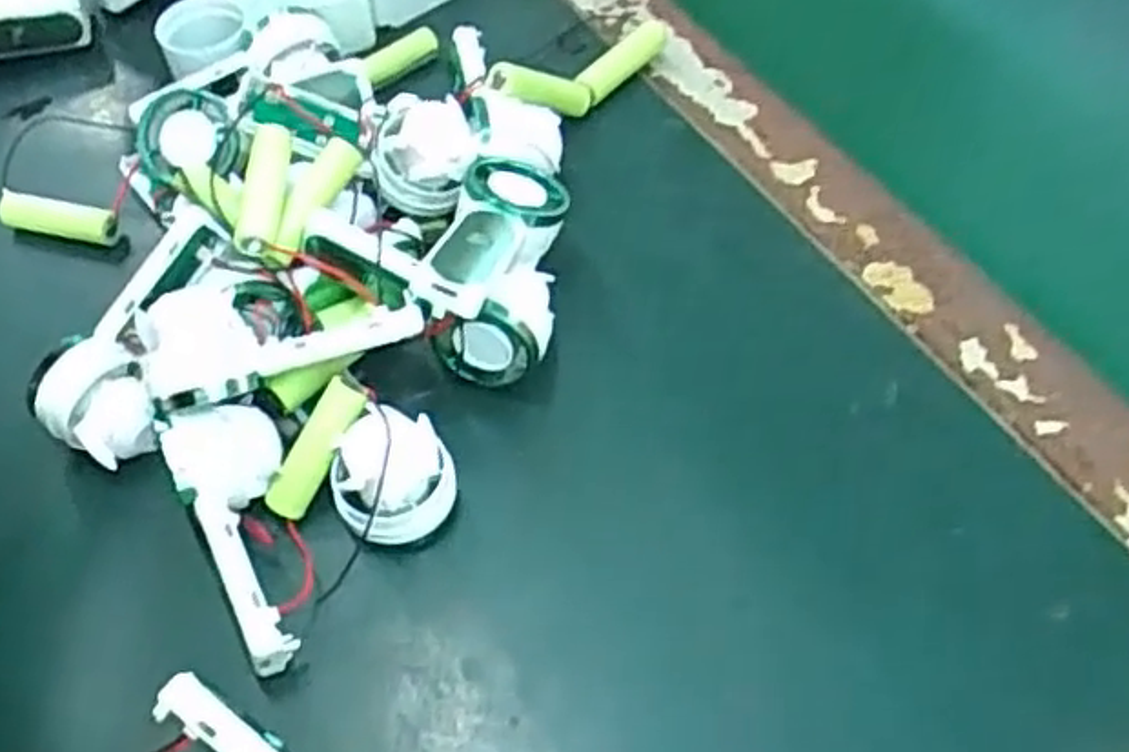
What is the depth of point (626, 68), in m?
0.480
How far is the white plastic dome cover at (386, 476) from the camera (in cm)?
36.9
